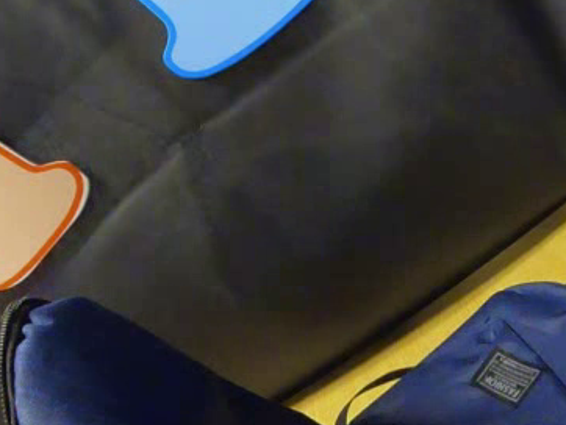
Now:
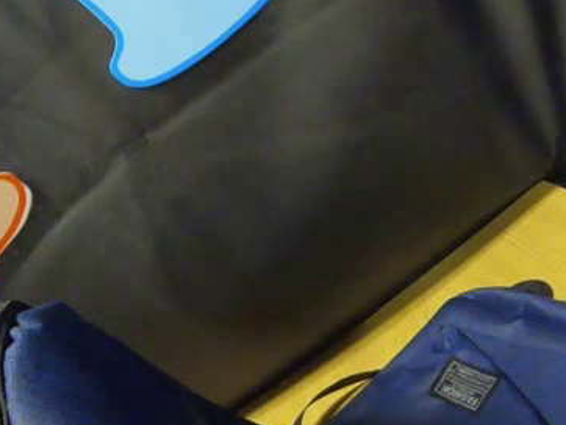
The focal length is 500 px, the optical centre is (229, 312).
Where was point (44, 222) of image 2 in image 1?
[101, 209]
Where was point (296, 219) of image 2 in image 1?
[351, 210]
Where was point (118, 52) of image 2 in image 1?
[170, 43]
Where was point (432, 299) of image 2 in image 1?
[486, 291]
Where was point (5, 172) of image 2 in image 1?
[62, 161]
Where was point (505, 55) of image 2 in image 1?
[561, 47]
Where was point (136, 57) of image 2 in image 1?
[189, 48]
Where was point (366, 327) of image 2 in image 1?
[421, 317]
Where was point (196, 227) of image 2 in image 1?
[251, 216]
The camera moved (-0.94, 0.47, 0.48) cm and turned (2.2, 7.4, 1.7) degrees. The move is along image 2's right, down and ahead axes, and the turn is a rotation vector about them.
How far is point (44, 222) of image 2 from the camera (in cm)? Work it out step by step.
Match in image 1: (101, 209)
Lens distortion: too large to triangulate
Depth ≈ 35.8 cm
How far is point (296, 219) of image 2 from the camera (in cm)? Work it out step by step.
Match in image 1: (351, 210)
Lens distortion: too large to triangulate
Depth ≈ 39.6 cm
